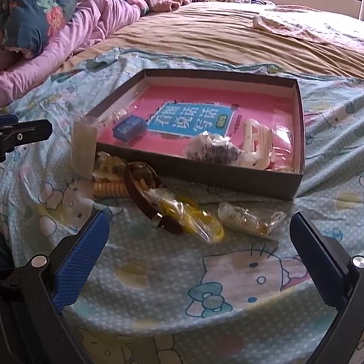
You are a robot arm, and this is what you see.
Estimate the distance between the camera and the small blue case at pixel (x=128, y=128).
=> 29.4 centimetres
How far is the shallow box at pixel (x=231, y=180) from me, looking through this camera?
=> 22.7 centimetres
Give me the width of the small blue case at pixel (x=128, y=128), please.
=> 4.6 centimetres
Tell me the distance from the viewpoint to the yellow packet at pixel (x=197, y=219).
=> 17.8 centimetres
